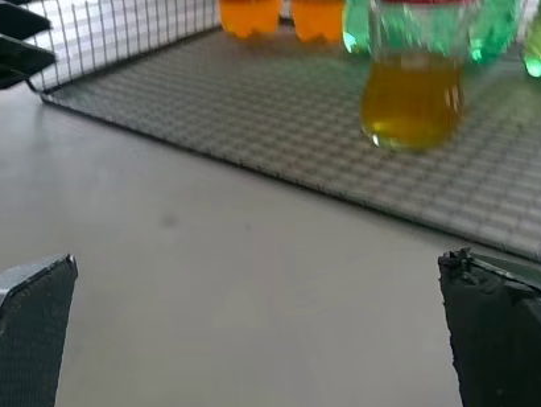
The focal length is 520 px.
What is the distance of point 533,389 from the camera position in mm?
76

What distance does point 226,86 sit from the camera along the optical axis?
400mm

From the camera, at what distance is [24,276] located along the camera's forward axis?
0.081 metres

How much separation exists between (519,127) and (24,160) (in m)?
0.297

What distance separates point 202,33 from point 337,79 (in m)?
0.183

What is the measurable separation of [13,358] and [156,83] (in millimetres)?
367

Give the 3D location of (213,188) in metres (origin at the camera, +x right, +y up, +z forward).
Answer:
(-0.031, 0.008, 0.277)

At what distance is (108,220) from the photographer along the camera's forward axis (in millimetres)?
253

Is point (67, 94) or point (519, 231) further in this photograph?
point (67, 94)

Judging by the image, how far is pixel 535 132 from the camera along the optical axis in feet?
1.045

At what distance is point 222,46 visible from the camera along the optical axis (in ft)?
1.590

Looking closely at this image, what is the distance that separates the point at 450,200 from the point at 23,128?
27.9 centimetres

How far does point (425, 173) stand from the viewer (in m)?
0.283

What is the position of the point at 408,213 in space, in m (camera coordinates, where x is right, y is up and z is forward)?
(0.062, -0.005, 0.248)

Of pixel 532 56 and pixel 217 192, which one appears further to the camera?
pixel 532 56

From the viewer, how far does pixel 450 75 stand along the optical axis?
11.04 inches
